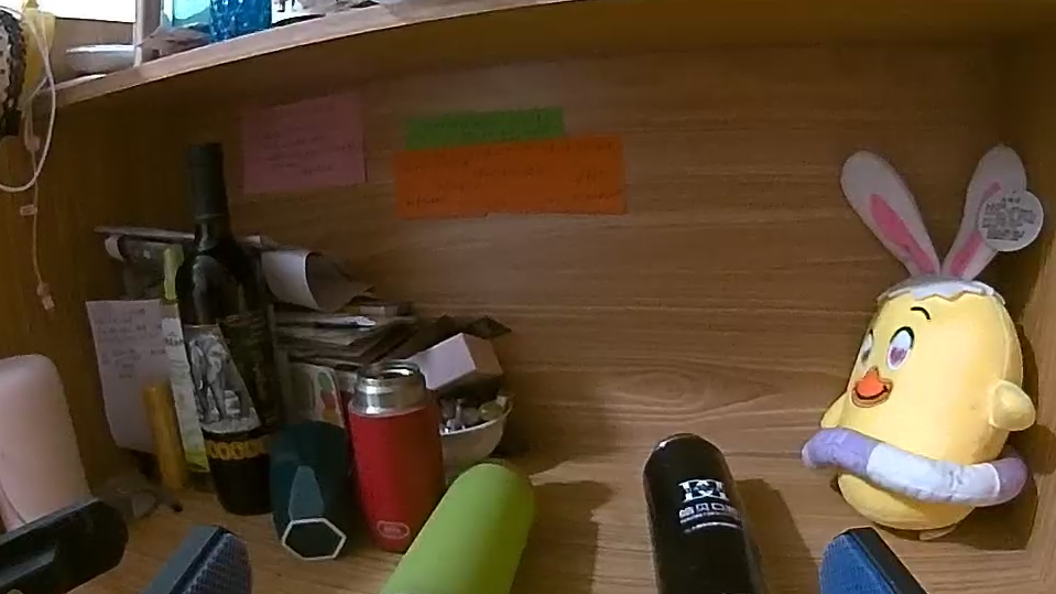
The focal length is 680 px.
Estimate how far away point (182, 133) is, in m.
0.649
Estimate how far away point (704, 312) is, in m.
0.559
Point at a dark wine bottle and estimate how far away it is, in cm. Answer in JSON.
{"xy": [224, 306], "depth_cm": 47.1}
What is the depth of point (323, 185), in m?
0.624
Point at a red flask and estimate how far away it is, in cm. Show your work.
Location: (394, 421)
Opposite edges: (354, 462), (441, 453)
Size in the image = √((441 - 354)² + (462 - 453)²) = 87 px
True size ≈ 6.0 cm
Distance = focal length × true size / size in the image = 680 × 6.0 / 87 = 46.9 cm
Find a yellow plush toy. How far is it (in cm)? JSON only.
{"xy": [915, 431], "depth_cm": 37.6}
